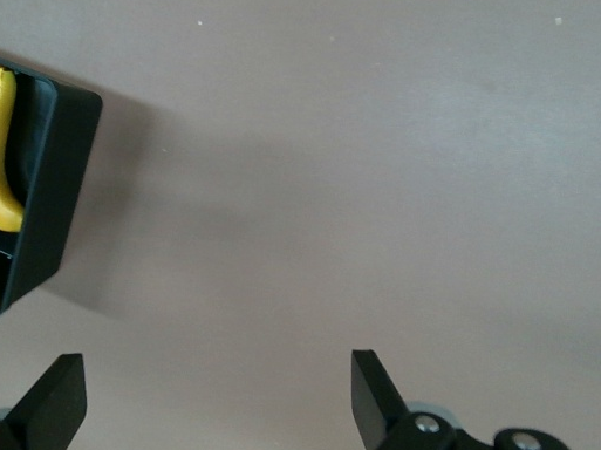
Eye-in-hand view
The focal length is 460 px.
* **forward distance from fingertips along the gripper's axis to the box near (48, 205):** 30 cm
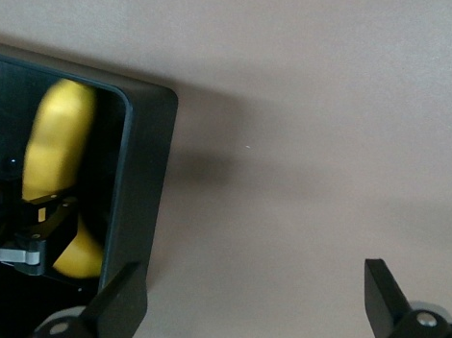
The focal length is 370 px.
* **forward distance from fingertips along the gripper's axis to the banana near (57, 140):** 14 cm
